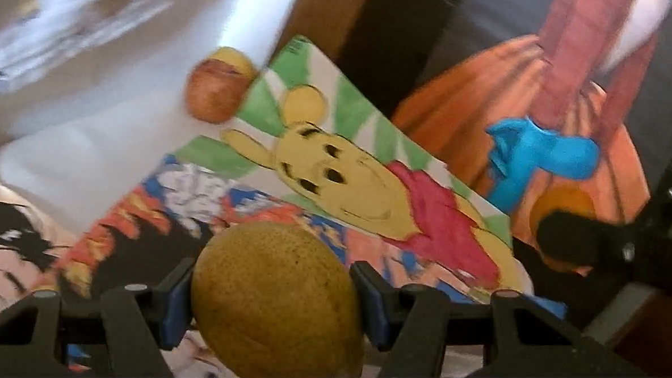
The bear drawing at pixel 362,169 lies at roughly 470 millimetres from the camera.
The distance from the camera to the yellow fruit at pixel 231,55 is 462 millimetres.
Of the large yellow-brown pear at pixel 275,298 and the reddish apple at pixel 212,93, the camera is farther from the reddish apple.
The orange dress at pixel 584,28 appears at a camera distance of 564 millimetres.
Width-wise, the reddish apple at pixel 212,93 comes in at 58 millimetres.
